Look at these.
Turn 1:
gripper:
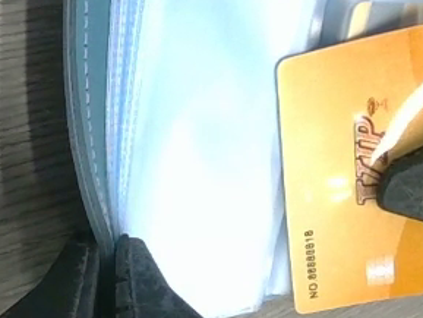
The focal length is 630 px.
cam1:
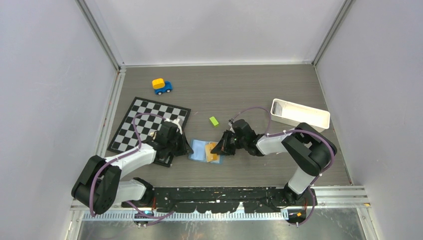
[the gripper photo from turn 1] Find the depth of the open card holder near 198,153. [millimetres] The picture puts the open card holder near 198,153 at a depth of 157 millimetres.
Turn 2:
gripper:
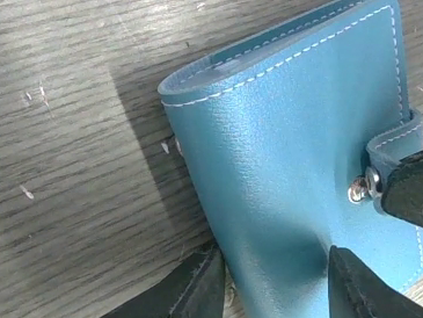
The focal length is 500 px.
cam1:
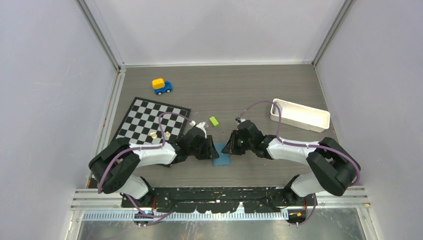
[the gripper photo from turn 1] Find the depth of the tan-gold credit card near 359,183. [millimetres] The tan-gold credit card near 359,183 has a depth from the camera of 189 millimetres.
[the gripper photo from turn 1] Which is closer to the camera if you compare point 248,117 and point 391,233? Out of point 248,117 and point 391,233, closest to the camera is point 248,117.
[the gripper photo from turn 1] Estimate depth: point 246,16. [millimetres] The camera's distance to point 246,16 comes out to 153 millimetres.
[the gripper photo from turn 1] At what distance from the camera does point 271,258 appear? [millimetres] The camera is separated from point 271,258 by 187 millimetres.
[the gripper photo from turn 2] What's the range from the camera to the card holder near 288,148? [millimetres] The z-distance from the camera to the card holder near 288,148 is 128 millimetres.
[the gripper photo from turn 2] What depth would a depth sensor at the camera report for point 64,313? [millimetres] As far as I can tell, point 64,313 is 133 millimetres from the camera.
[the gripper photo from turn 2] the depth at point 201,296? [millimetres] Looking through the camera, point 201,296 is about 106 millimetres away.
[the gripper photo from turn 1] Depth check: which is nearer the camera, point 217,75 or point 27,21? Looking at point 217,75 and point 27,21, what sits nearer the lens is point 27,21.
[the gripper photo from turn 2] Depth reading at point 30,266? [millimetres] Point 30,266 lies at roughly 126 millimetres from the camera.
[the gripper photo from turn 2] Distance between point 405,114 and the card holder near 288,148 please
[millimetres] The straight-line distance between point 405,114 and the card holder near 288,148 is 46 millimetres.
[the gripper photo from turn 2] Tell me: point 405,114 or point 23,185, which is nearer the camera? Of point 405,114 and point 23,185, the camera is closer to point 23,185.
